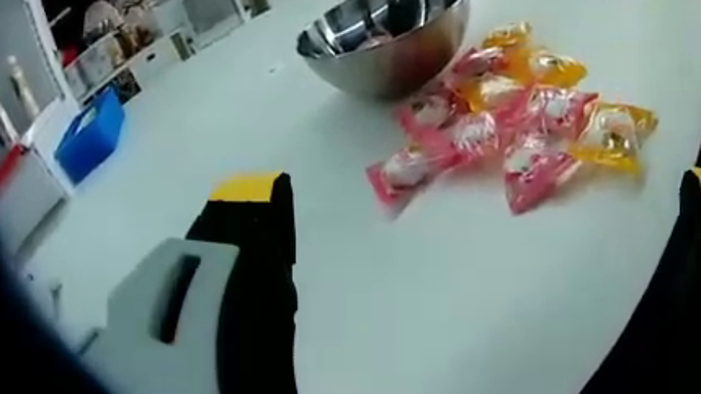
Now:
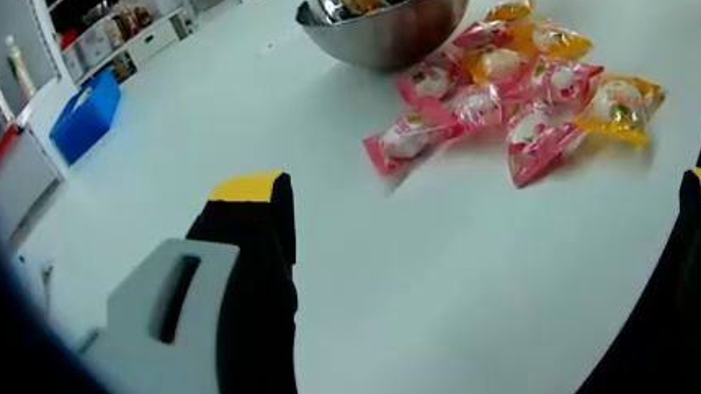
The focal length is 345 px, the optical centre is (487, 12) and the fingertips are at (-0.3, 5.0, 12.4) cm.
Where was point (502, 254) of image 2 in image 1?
[500, 278]
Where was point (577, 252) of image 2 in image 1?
[572, 275]
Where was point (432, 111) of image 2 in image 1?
[432, 140]
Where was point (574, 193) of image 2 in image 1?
[570, 219]
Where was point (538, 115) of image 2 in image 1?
[533, 145]
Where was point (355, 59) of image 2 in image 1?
[356, 89]
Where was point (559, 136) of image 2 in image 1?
[554, 165]
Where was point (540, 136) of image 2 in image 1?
[535, 165]
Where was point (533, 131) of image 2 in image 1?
[528, 161]
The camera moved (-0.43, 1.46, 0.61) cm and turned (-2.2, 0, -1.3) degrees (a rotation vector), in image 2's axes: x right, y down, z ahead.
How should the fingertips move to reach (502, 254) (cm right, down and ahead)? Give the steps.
Same point in image 1: (500, 278)
Lens distortion: too large to triangulate
Estimated depth ~ 15.2 cm
Right of the camera ~ 0.8 cm
Down from the camera ~ 13.0 cm
Offset = (right, down, depth) - fingertips = (0.8, 13.0, 15.2) - (-0.3, 5.0, 12.4) = (1.1, 8.0, 2.8) cm
Would the fingertips close on that exact spot? no
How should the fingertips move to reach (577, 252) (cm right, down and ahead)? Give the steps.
Same point in image 1: (572, 275)
Lens distortion: large, but it has little effect on this depth
With the camera's turn undone = (572, 275) rotated by (2.2, 0, 1.3) degrees = (564, 256)
Parallax in x = 564 - 577 = -13 px
Pixels from centre = 564 - 487 = 77 px
Depth = (focal length * move right - pixels from centre * move ahead) / parallax = (345 * (-0.43) - 77 * 0.61) / (-13) = (-148.35 - 46.97) / (-13) = -195.32 / (-13) = 15.0 cm
Right of the camera ~ 4.9 cm
Down from the camera ~ 13.1 cm
Offset = (right, down, depth) - fingertips = (4.9, 13.1, 15.0) - (-0.3, 5.0, 12.4) = (5.2, 8.1, 2.6) cm
Would the fingertips close on that exact spot? no
